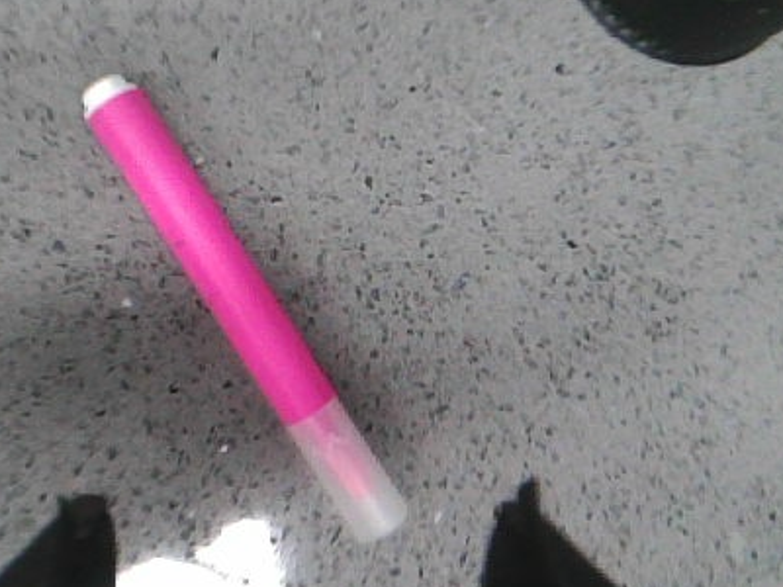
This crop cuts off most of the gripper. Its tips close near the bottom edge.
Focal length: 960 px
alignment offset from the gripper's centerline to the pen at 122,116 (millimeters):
left by 43, up by 30
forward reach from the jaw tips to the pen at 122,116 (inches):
5.3
